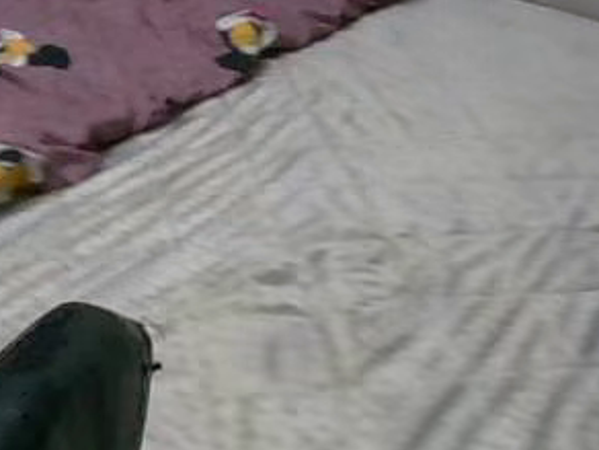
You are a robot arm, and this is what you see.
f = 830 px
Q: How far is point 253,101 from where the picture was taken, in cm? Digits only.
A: 98.6
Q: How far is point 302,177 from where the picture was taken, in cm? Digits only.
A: 84.4
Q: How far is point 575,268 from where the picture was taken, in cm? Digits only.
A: 73.2
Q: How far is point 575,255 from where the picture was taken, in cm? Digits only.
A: 75.2
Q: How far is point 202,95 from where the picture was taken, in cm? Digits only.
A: 98.2
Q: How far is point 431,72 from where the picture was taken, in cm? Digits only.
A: 109.0
